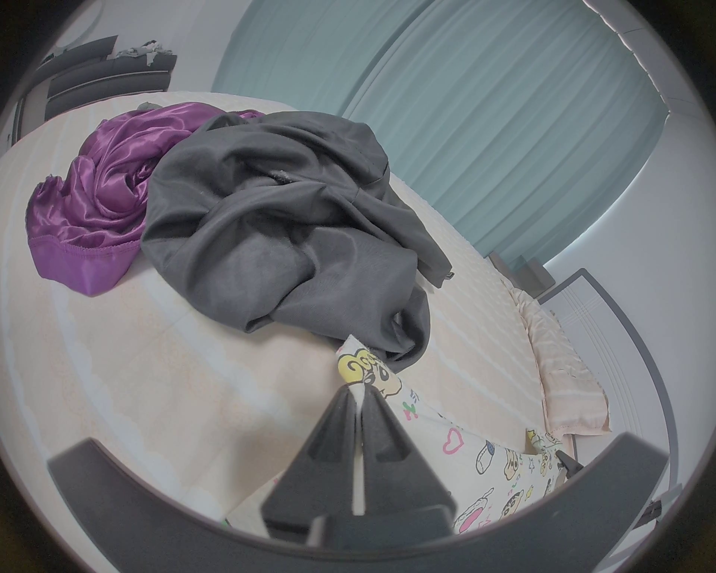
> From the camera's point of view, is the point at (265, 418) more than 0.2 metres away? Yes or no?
no
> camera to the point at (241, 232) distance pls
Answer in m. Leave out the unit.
0.098
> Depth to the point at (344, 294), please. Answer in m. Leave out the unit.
0.122
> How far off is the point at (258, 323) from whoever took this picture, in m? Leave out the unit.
0.106
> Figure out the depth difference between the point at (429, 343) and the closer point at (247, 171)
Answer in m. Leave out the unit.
0.115
